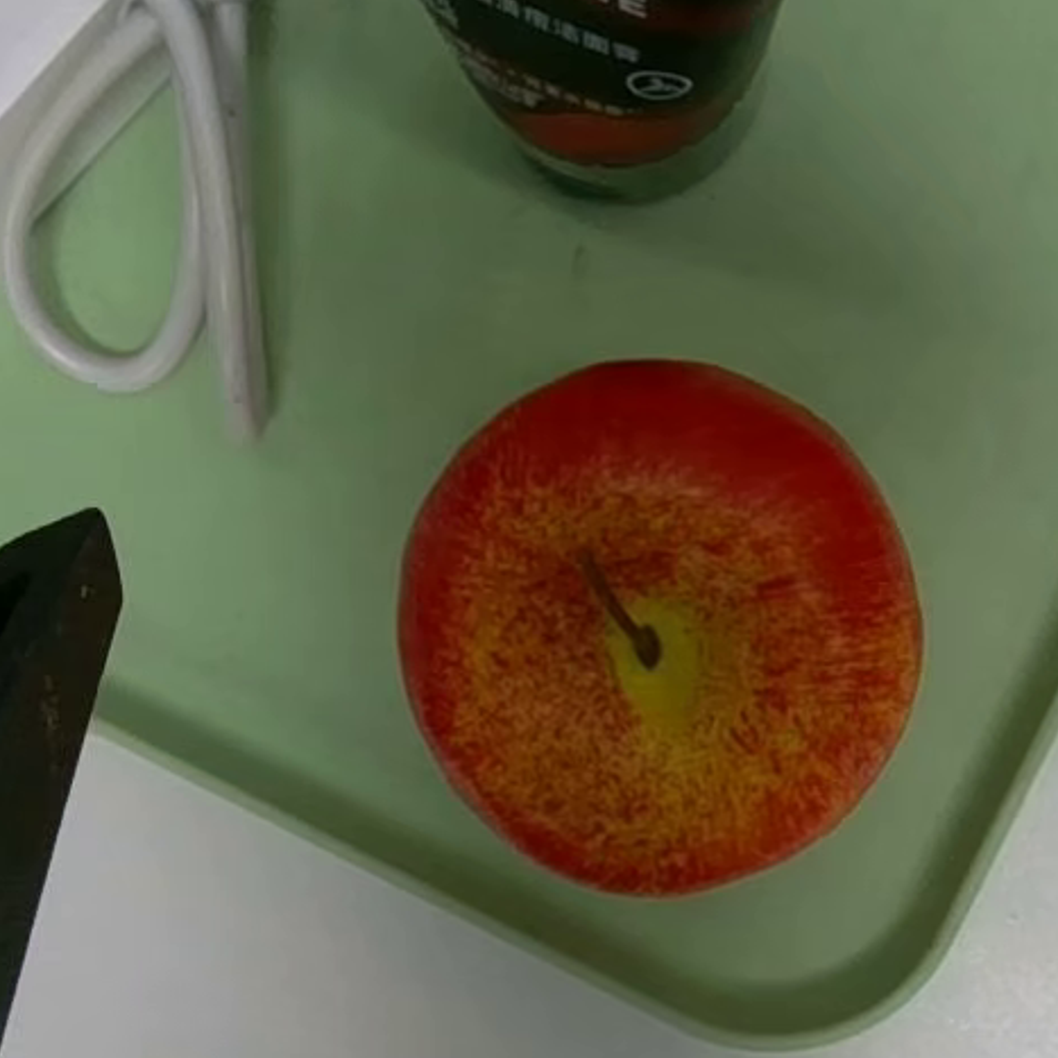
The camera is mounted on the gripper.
camera range to the apple at 658,578:
0.199 m
the apple at 658,578 - width:
0.071 m
